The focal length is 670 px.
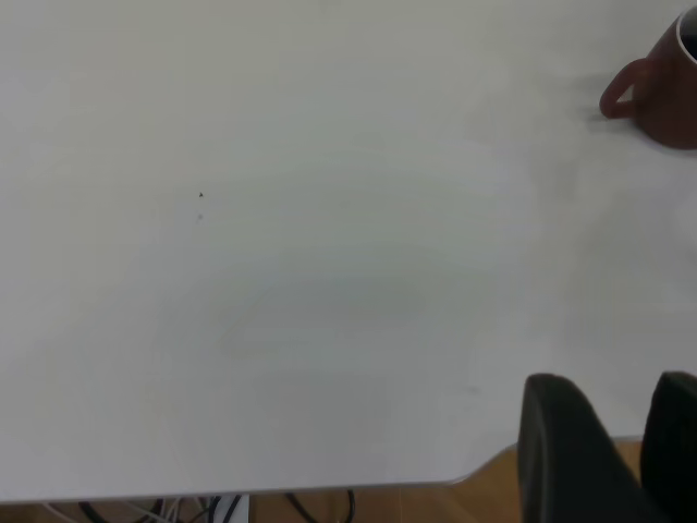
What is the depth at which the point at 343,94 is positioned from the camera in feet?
1.95

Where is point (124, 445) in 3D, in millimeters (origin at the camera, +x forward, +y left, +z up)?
(460, 158, -120)

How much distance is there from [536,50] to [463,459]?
1.238 feet

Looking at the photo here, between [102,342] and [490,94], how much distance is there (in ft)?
1.25

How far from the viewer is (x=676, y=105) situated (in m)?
0.53

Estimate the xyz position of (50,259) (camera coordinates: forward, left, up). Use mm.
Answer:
(522, 236, 7)

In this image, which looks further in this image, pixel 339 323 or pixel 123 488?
pixel 339 323

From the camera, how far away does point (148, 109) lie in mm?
586

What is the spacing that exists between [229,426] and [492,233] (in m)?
0.25

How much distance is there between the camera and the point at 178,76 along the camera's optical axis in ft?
1.98

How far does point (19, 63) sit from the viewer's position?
61.1 cm

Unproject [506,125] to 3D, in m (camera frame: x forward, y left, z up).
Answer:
(0.577, -0.130, 0.124)

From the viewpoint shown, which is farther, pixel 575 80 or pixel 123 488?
pixel 575 80

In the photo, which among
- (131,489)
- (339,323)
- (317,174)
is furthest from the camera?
(317,174)

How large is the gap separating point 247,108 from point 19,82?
8.16 inches

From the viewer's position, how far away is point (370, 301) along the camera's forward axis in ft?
1.66

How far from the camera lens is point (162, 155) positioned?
22.23 inches

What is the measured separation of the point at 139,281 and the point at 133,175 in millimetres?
99

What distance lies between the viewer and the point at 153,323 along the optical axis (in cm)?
49.8

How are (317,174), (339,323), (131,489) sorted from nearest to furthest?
1. (131,489)
2. (339,323)
3. (317,174)

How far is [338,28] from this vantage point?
0.63 meters

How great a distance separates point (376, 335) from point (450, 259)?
86 millimetres

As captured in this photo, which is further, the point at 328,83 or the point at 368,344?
the point at 328,83
